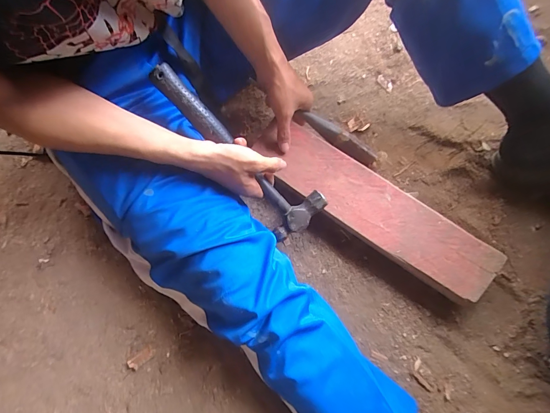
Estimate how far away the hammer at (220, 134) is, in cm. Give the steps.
Edge pixels: (164, 62), (299, 232)
Actual size across the view: about 31.6 cm
Apparent size = sqrt((299 - 164)^2 + (232 - 62)^2) = 217 px
Focal length: about 330 px
Depth = focal length * actual size / apparent size = 330 * 31.6 / 217 = 48.1 cm
